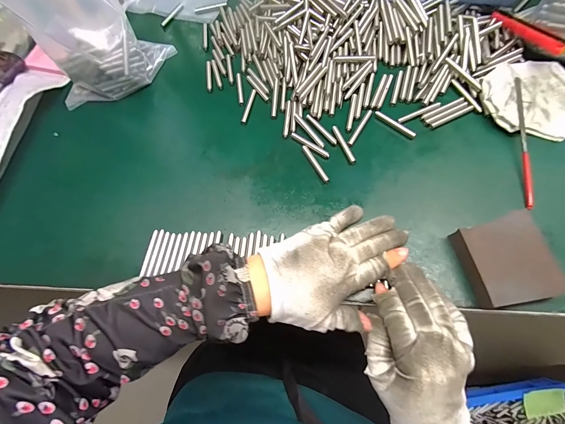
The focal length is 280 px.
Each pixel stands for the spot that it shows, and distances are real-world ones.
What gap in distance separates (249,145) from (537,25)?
1.289ft

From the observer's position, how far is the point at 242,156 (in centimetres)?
37.3

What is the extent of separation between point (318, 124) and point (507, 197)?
0.749 ft

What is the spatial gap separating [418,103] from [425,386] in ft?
1.044

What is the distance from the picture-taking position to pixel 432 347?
0.226m

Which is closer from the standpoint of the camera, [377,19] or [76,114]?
[377,19]

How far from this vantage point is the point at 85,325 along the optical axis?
204 millimetres

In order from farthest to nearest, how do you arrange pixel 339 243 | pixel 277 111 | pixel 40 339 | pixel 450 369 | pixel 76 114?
pixel 76 114 → pixel 277 111 → pixel 339 243 → pixel 450 369 → pixel 40 339

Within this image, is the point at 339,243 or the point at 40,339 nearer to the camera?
the point at 40,339

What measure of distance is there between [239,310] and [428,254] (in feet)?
0.656

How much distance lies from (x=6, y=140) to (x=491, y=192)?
628 millimetres

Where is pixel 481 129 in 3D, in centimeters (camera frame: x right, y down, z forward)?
(24.3, -10.1, 34.4)

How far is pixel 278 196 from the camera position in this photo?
342 millimetres

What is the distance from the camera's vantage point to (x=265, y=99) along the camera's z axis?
402 mm

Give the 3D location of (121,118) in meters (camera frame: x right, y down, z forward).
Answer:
(-0.263, -0.152, 0.461)

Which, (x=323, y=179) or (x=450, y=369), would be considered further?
(x=323, y=179)

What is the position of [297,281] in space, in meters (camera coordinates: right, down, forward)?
(0.014, 0.062, 0.251)

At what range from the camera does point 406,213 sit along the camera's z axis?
314 millimetres

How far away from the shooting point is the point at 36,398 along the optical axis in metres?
0.175

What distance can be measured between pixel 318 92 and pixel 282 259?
246 mm

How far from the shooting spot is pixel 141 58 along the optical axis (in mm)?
429

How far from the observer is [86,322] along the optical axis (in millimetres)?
205

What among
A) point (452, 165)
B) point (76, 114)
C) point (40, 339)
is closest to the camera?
point (40, 339)
